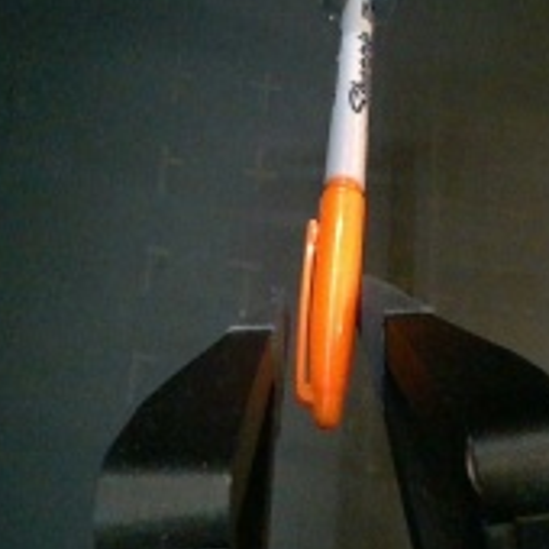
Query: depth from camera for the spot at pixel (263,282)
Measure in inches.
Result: 9.7
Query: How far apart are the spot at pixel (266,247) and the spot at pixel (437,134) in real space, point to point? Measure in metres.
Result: 0.098
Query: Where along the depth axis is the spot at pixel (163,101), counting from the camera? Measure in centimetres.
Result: 27.0
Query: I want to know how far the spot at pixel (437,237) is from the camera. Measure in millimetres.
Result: 242
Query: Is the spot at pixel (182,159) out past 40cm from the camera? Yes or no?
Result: No.
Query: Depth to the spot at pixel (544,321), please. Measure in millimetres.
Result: 230
